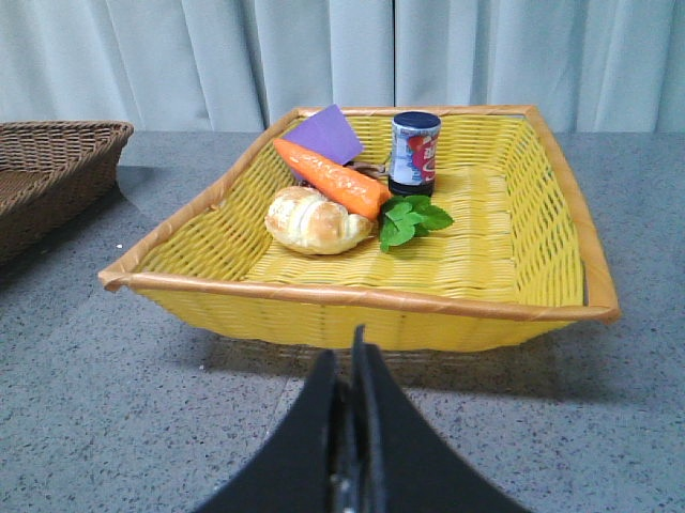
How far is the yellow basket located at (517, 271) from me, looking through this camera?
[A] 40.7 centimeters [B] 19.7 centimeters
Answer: [A]
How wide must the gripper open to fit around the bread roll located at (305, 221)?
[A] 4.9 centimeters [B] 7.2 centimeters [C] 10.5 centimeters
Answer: [A]
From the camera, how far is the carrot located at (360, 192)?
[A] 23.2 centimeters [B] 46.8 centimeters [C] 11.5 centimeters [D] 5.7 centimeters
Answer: [B]
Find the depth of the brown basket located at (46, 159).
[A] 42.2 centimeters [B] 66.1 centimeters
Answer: [B]
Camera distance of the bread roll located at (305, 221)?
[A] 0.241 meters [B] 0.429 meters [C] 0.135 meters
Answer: [B]
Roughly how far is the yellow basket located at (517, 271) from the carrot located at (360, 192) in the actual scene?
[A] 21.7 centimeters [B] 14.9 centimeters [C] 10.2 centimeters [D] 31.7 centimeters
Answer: [B]
